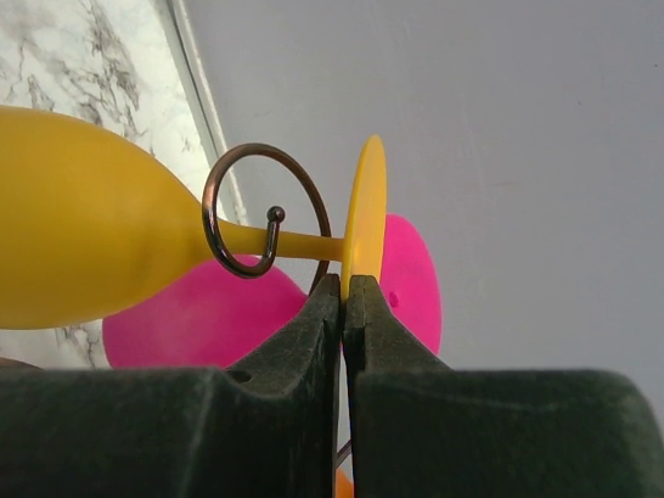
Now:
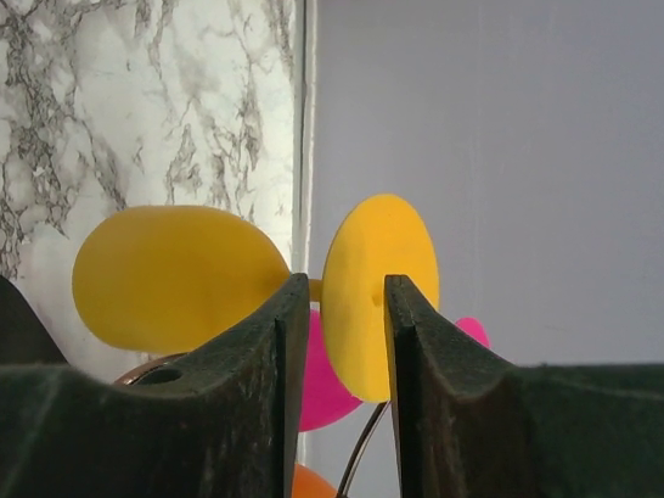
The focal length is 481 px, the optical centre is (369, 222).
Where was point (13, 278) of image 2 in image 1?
out of view
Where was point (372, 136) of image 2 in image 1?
[260, 33]
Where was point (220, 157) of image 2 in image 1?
[90, 105]
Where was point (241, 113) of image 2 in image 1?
[97, 47]
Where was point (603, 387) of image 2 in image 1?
on the gripper
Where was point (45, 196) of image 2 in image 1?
out of view
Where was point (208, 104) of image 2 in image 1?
[48, 44]
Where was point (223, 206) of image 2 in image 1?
hidden
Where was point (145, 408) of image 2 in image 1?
on the gripper
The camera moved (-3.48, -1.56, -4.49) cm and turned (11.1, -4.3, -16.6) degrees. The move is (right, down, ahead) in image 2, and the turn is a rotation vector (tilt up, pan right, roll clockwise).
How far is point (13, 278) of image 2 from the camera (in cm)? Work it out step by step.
Match in image 1: out of view, so can't triangulate
Depth by eye ≈ 36.4 cm
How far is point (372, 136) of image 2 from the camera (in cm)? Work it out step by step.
Match in image 1: (260, 33)
Lens distortion: small
With the camera's turn undone = (260, 33) rotated by (-11.1, 4.3, 16.6) degrees = (344, 118)
Parallax in x = 344 - 372 = -28 px
Pixels from centre = 344 - 369 = -25 px
Depth = (focal length * move right - pixels from centre * move ahead) / parallax = (481 * (-3.48) - (-25) * (-4.49)) / (-28) = (-1673.88 - 112.25) / (-28) = -1786.13 / (-28) = 63.8 cm
